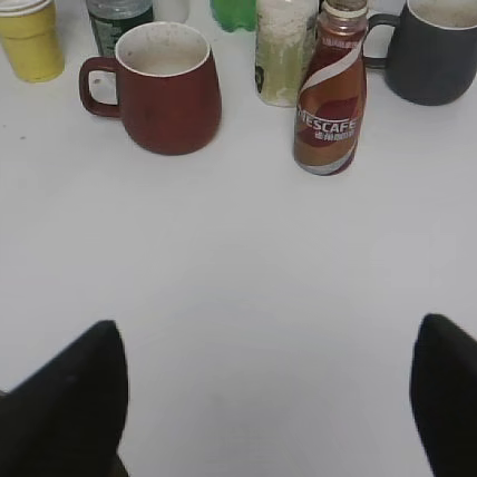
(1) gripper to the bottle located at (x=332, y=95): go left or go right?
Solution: Right
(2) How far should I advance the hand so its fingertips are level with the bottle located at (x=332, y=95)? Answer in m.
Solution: 0.32 m
